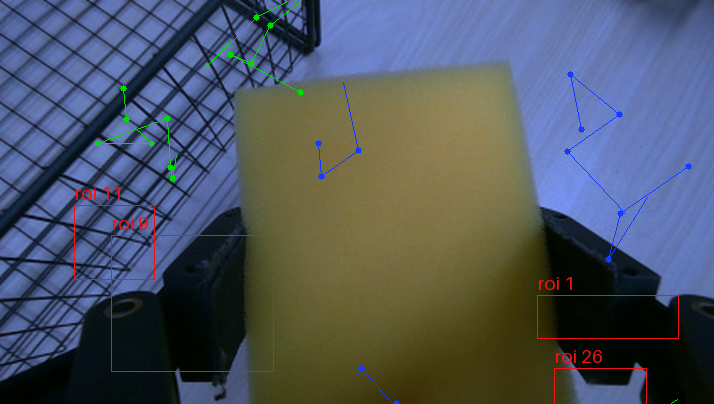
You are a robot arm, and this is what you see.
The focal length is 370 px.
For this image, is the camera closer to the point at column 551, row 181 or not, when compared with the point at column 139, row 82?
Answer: No.
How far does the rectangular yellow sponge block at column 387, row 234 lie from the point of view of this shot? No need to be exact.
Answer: 83 mm.
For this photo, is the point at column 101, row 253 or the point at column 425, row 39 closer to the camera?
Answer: The point at column 101, row 253.
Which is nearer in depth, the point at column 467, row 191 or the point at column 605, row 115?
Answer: The point at column 467, row 191.
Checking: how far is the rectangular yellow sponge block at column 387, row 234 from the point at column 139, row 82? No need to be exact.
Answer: 77 mm.
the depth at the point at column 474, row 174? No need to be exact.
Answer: 86 mm.
